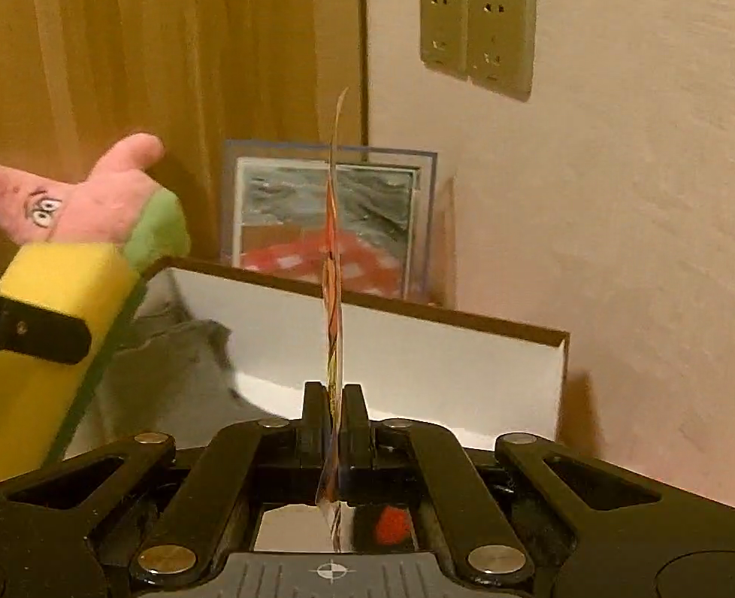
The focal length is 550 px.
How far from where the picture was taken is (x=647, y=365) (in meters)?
0.343

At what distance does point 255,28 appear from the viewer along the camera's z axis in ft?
1.860

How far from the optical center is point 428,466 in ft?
0.267

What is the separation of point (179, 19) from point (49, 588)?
0.605 metres

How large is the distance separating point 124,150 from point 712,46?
544 mm

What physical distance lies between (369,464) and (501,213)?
0.410 meters

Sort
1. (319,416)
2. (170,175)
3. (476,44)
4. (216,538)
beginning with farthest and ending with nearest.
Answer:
(170,175), (476,44), (319,416), (216,538)

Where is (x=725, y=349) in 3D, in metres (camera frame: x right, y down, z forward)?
(0.208, 0.032, 0.279)

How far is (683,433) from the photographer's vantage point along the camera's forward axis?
12.54 inches

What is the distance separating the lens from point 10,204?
49.7cm

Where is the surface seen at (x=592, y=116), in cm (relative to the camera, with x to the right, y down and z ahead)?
(15.3, -12.0, 34.3)

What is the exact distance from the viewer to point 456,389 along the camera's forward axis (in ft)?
1.395

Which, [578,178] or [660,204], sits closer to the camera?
[660,204]

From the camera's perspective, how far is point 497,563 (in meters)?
0.058

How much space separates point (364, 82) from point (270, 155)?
196mm

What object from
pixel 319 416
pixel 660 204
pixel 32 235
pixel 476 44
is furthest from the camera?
pixel 32 235

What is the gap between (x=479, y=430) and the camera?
44.1 centimetres

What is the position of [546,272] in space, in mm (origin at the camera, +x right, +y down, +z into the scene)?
(143, -20, 432)

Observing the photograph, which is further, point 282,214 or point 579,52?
point 282,214

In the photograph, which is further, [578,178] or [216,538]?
[578,178]

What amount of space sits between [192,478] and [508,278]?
437 millimetres

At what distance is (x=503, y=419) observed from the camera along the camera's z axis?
16.72 inches

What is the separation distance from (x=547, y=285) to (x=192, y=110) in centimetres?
42.3
